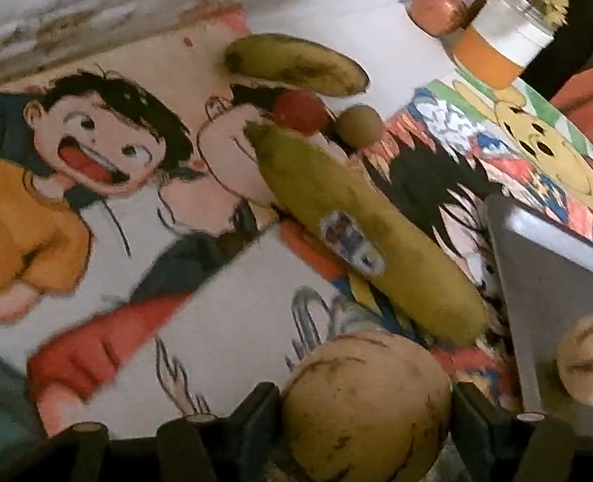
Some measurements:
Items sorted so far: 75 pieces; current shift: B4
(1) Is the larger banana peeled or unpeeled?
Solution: Unpeeled
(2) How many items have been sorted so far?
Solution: 75 pieces
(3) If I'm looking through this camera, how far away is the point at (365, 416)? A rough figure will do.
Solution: 13 cm.
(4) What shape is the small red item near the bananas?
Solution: It is round, like a little ball.
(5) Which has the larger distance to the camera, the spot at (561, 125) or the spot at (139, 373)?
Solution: The spot at (561, 125).
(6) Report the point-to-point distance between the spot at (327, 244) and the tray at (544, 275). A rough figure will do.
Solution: 18 cm.
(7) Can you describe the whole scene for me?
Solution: A dark gripper is at a round, pale yellow object with dark marks, above a surface covered with colourful cartoon pictures. Two bananas and two small round items, one red and one greenish brown, lie on the pictures. A grey tray is at the right, and a container with an orange lower part stands near the top right.
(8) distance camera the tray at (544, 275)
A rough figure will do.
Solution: 33 cm.
